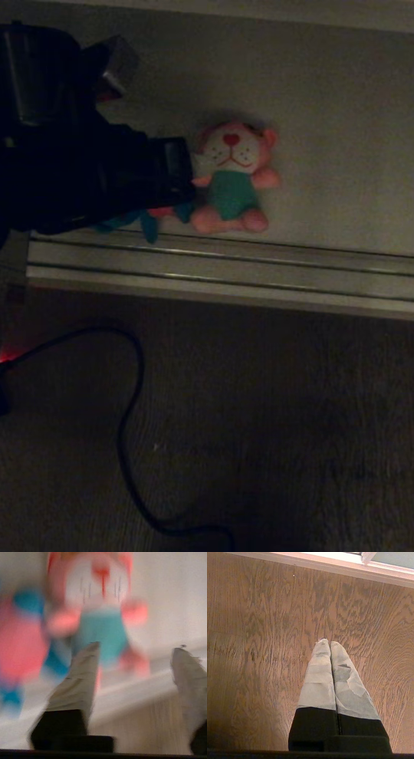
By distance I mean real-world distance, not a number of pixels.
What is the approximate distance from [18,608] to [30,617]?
16 mm

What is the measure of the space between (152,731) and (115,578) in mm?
461

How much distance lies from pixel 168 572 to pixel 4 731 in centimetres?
45.9

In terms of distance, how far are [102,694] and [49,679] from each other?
11.0 cm

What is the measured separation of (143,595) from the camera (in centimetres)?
40.2

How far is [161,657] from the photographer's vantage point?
447mm

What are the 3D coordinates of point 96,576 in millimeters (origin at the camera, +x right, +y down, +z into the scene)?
(-10, -114, 272)

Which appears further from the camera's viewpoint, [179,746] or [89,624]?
[179,746]

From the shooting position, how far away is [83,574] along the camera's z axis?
26.8cm

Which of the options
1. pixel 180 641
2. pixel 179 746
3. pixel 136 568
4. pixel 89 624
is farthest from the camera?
pixel 179 746

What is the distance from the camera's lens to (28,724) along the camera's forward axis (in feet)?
1.063

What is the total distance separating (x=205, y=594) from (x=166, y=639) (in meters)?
0.193

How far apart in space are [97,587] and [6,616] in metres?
0.125

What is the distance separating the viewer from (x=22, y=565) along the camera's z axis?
292 millimetres

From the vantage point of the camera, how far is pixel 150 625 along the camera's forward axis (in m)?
0.418

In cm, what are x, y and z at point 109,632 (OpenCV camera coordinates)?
(0.9, -3.6, 29.0)

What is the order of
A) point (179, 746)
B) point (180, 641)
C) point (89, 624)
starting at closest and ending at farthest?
point (89, 624)
point (180, 641)
point (179, 746)

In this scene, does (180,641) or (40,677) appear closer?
(40,677)

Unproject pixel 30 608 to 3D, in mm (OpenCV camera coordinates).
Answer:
(-88, -57, 235)

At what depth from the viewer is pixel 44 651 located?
0.257 m

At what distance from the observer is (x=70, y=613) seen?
0.272m

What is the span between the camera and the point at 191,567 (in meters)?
0.467
